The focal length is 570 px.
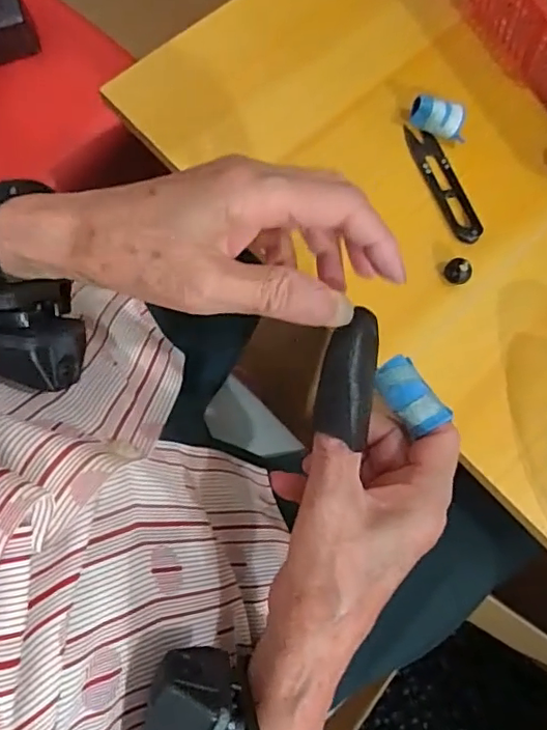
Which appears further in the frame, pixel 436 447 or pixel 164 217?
pixel 436 447

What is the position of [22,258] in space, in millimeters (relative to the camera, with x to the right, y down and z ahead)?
(-102, -43, 234)

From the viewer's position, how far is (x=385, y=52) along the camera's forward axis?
1.471ft

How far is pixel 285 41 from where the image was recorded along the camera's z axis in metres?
0.443

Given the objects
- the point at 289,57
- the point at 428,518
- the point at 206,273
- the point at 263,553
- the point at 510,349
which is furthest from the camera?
the point at 289,57

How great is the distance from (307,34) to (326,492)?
37.1 centimetres

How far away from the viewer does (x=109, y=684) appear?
9.13 inches

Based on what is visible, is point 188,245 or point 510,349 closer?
point 188,245

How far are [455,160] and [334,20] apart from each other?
0.150 metres

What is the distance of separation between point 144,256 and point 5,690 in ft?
0.516

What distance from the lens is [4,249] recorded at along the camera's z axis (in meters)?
0.233

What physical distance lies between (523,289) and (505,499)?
0.142 meters

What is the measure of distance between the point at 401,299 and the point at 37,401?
0.789 feet

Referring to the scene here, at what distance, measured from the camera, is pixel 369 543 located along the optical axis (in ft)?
0.771

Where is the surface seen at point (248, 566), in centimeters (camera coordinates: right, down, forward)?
(-1.5, 11.6, 33.1)

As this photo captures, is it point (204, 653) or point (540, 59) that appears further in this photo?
point (540, 59)

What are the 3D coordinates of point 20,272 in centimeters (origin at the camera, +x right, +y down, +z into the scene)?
(-10.6, -3.9, 24.1)

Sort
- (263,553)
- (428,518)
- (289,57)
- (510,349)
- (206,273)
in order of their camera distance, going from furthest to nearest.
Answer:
(289,57), (510,349), (263,553), (428,518), (206,273)

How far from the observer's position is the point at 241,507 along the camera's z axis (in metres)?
0.342

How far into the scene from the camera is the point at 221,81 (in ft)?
1.449

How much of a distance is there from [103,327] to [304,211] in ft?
0.600

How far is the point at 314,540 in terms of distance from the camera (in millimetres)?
233

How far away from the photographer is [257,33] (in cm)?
44.6
